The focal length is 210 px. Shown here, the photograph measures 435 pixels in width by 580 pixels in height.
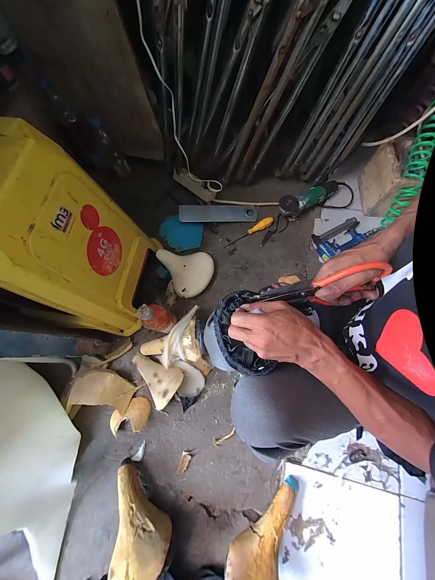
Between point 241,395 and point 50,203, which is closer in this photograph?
point 241,395

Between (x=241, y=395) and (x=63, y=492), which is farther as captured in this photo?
(x=63, y=492)

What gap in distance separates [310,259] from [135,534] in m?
0.922

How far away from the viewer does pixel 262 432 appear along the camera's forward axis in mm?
287

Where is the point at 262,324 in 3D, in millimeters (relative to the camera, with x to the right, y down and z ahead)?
(62, 47, 284)

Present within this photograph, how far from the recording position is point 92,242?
46.9 centimetres

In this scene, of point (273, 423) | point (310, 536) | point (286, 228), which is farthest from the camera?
point (286, 228)

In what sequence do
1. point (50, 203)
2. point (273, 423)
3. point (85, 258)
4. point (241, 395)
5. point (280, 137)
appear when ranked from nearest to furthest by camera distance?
point (273, 423) → point (241, 395) → point (50, 203) → point (85, 258) → point (280, 137)

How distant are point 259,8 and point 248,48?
82 millimetres

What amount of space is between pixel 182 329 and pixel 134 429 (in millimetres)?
306

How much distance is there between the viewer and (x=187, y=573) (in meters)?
0.503

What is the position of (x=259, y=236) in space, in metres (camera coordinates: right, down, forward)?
(0.166, -0.210, 0.806)

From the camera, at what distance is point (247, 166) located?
0.801 metres

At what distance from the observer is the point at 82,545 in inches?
21.36

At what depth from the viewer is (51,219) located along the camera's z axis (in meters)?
0.371

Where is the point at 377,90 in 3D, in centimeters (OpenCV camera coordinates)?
(44.0, -54.7, 56.5)

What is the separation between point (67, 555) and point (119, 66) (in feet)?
4.321

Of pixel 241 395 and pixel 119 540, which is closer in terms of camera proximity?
pixel 241 395

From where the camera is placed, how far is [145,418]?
0.605m

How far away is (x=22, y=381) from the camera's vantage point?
58.0cm

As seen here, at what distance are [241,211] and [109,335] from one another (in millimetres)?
669

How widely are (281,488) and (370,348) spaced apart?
484mm

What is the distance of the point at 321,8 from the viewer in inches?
16.63
